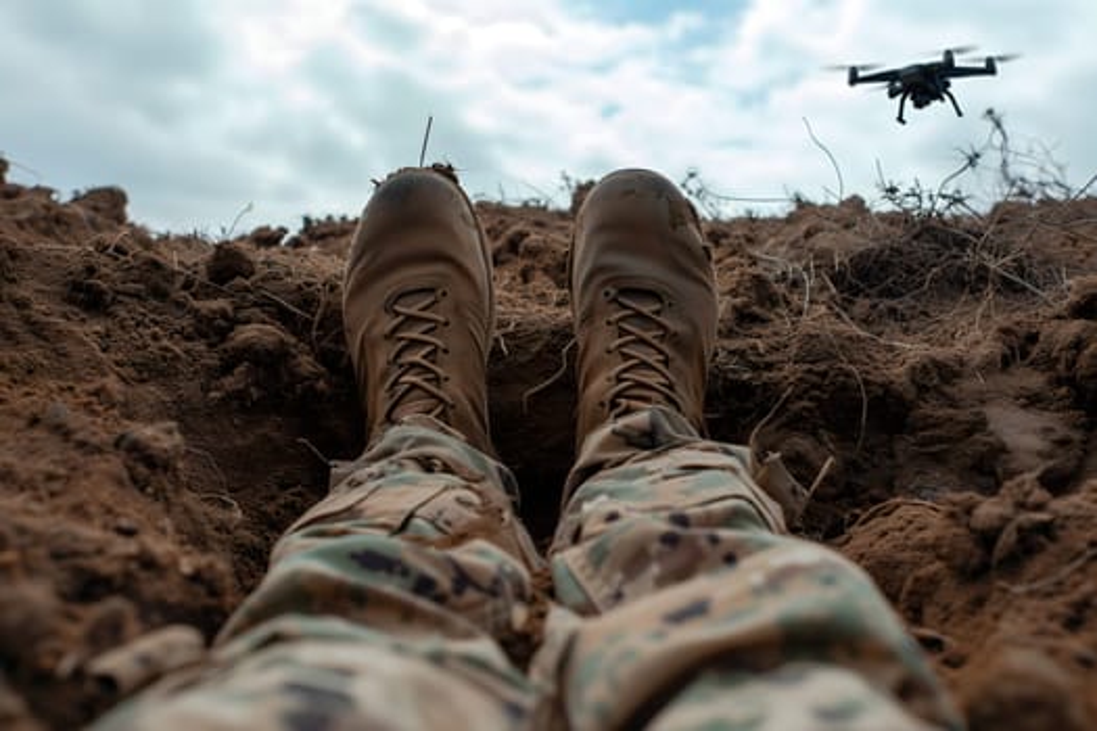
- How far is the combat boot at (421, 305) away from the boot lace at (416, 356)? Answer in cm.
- ~5.7 cm
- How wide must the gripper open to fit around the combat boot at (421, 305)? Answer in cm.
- About 12.1 cm across.
